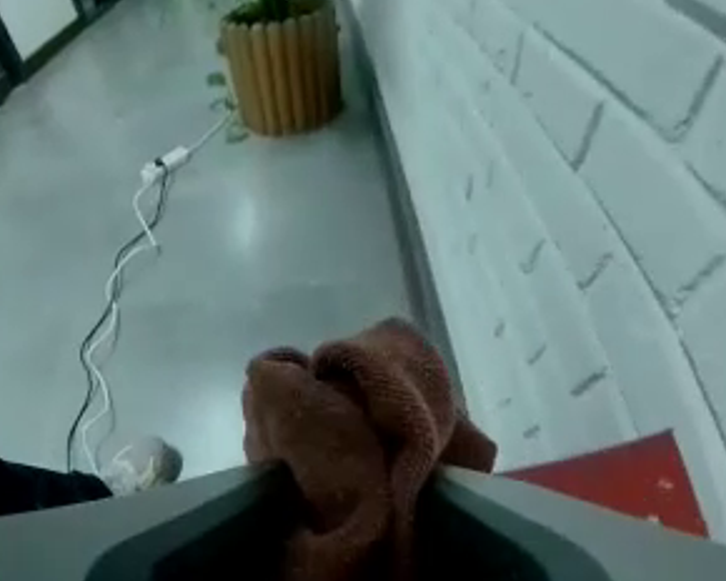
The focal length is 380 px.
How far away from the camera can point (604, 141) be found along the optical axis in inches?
7.51

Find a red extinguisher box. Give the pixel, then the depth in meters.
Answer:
(632, 484), 0.094 meters

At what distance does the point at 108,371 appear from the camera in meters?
0.74

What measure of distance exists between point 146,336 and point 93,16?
3.88m

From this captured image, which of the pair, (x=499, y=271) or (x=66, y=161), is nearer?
(x=499, y=271)

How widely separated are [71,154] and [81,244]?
0.65 metres

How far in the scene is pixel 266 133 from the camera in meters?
1.19

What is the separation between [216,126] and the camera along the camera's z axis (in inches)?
49.65

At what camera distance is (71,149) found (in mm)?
1322

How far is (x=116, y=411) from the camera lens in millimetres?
690

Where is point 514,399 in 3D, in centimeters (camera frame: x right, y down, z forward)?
(16.0, 11.5, 37.4)

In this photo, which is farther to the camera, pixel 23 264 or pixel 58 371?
pixel 23 264

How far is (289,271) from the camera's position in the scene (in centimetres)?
86.4

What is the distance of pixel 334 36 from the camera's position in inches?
42.00

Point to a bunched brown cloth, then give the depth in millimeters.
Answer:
(356,404), 101 millimeters

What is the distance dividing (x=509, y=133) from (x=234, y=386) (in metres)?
0.65

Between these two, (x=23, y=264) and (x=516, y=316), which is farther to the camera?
(x=23, y=264)

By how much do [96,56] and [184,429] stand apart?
2.76 meters

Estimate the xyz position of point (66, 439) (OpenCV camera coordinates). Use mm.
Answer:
(-636, 319, 656)
